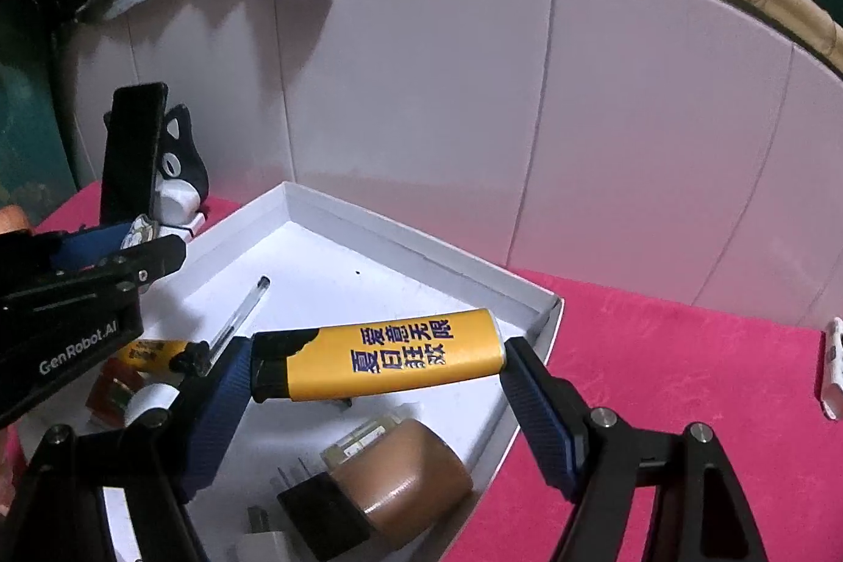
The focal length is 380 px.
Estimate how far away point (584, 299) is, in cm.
26.8
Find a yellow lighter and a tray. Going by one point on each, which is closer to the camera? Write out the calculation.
Yellow lighter: pixel (394, 355), depth: about 10.5 cm
Tray: pixel (411, 235), depth: about 27.5 cm
Depths: 10.5 < 27.5
Closer to the camera: yellow lighter
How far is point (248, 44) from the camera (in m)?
0.263
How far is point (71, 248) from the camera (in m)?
0.137
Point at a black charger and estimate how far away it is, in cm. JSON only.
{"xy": [320, 516], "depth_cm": 14.1}
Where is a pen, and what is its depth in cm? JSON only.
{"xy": [241, 309], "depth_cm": 26.3}
